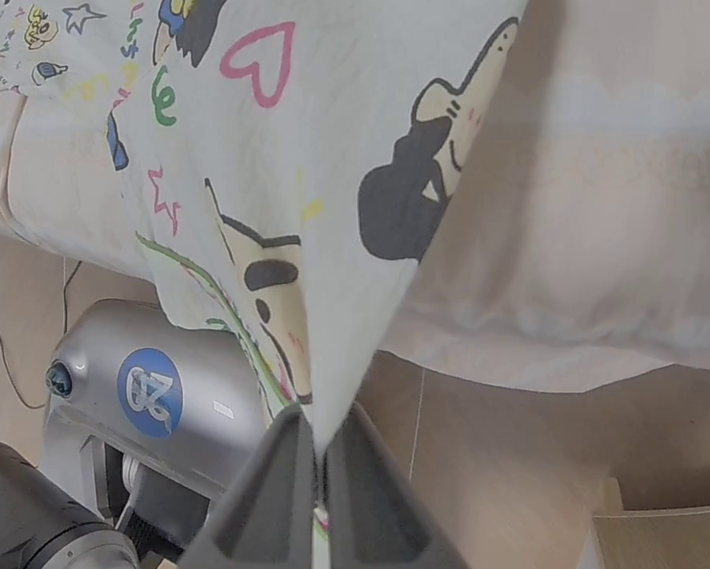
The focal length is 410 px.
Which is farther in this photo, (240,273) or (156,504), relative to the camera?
(156,504)

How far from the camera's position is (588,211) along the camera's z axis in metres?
0.116

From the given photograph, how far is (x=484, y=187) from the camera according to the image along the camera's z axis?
0.406 ft

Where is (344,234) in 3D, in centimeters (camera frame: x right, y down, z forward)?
(-0.2, -0.9, 7.7)

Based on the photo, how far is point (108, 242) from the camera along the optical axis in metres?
0.193

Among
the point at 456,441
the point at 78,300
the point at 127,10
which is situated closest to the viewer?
the point at 127,10

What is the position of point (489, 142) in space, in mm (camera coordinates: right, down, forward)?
(42, -42, 119)

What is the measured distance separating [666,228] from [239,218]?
4.88 inches

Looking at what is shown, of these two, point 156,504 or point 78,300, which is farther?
point 78,300

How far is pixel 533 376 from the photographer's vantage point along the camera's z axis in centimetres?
27.0

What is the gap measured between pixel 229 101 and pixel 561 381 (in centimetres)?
28.0

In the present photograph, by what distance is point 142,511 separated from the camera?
0.492m

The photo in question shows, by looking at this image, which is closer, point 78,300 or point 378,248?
point 378,248

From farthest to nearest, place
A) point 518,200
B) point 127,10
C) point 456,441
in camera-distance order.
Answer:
point 456,441 > point 127,10 > point 518,200

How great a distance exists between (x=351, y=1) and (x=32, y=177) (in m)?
0.232

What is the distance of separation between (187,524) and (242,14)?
1.877 feet

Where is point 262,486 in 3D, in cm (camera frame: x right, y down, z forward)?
(-1.5, 3.5, 6.7)

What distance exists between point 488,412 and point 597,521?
7.72 inches

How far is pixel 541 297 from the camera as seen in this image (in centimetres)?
12.7

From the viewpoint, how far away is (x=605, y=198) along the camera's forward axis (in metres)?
0.114

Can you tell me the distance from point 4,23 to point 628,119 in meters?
0.370

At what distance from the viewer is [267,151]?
3.36 inches

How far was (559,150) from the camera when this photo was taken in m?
0.114
